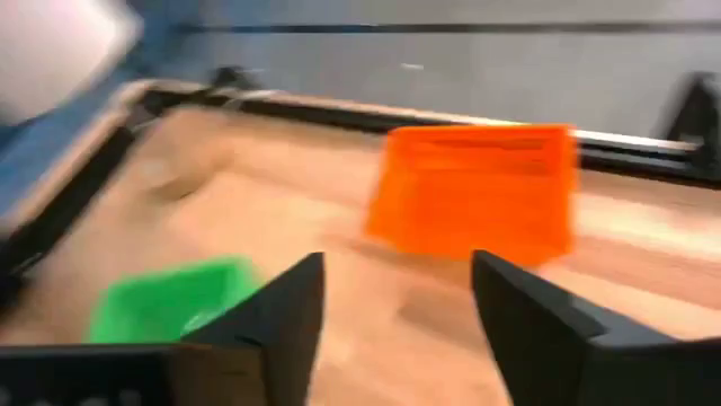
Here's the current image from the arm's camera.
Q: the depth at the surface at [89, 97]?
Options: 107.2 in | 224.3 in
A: 107.2 in
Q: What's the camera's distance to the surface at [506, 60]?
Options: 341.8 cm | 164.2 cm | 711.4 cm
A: 164.2 cm
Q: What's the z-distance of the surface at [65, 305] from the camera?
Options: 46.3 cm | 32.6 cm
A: 46.3 cm
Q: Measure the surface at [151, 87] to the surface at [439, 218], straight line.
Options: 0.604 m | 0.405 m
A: 0.604 m
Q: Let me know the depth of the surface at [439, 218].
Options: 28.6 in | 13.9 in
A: 13.9 in
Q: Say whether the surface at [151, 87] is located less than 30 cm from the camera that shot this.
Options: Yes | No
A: No
